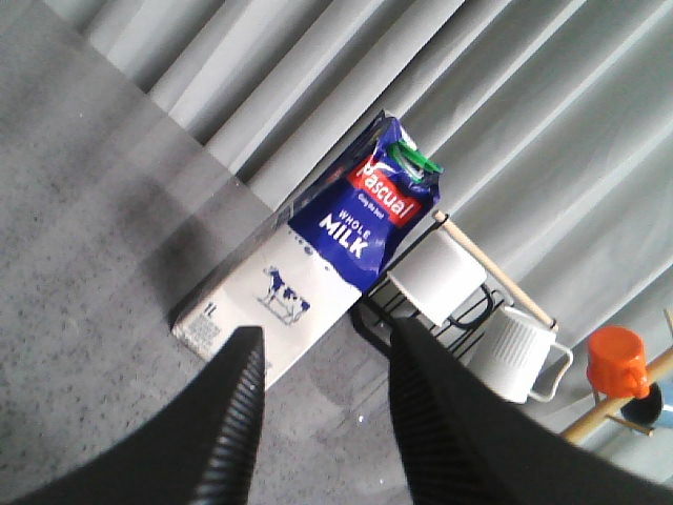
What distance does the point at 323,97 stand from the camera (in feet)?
2.579

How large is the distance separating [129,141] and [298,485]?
390mm

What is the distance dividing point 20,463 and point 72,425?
0.030 meters

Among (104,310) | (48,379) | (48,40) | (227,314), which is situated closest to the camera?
(48,379)

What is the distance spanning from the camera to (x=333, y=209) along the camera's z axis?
0.306 m

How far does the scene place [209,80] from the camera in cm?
75.5

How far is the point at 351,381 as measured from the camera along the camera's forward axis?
0.509 meters

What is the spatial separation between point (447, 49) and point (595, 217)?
1.082 feet

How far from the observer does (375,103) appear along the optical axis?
2.554 feet

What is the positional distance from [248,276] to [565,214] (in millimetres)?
607

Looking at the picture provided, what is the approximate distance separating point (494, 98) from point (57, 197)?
0.617m

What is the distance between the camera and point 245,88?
780 millimetres

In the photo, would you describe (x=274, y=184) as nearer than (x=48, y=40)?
No

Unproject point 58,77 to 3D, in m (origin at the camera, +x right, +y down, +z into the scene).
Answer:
(-0.285, -0.155, 0.532)

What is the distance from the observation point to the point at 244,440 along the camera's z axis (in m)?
0.092

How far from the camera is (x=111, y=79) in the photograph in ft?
2.200

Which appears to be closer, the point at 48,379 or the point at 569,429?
the point at 48,379

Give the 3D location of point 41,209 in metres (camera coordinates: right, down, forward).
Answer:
(-0.187, -0.012, 0.330)

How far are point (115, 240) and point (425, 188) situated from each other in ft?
0.725

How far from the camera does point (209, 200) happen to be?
0.596 meters

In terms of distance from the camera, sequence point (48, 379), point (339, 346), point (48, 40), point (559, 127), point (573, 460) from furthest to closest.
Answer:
point (559, 127)
point (48, 40)
point (339, 346)
point (48, 379)
point (573, 460)

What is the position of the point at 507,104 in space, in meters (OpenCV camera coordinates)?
(0.252, -0.184, 0.766)

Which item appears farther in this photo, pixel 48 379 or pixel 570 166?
pixel 570 166
